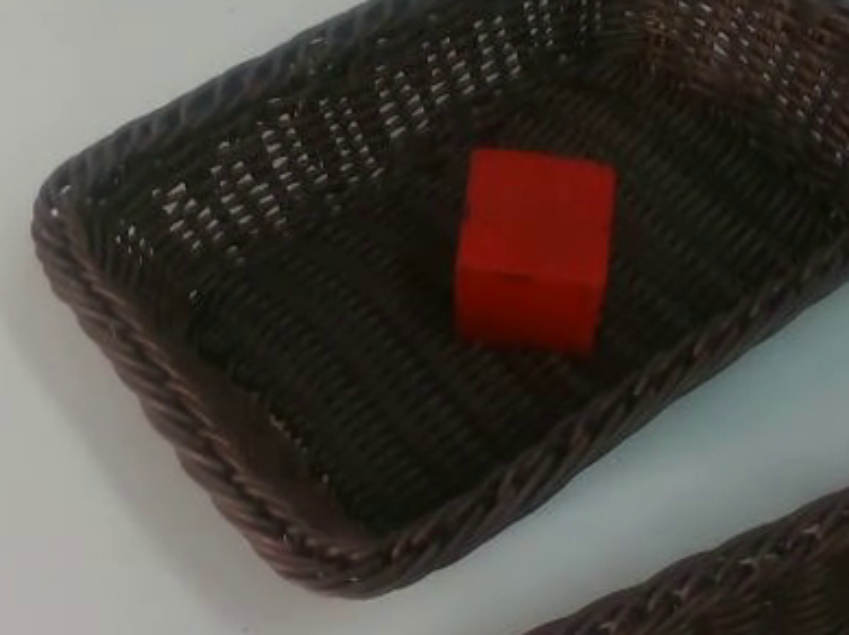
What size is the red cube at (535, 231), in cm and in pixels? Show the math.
Real size ~ 6.5 cm
Edge pixels: (524, 345), (543, 156)
Apparent size = sqrt((543 - 524)**2 + (345 - 156)**2) = 190 px
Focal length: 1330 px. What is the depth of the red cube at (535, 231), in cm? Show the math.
Depth = focal length * real size / apparent size = 1330 * 6.5 / 190 = 45.5 cm
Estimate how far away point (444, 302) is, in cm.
48.7
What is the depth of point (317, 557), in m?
0.375
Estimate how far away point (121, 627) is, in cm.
43.5
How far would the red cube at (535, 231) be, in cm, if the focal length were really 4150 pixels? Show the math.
Depth = focal length * real size / apparent size = 4150 * 6.5 / 190 = 142.0 cm
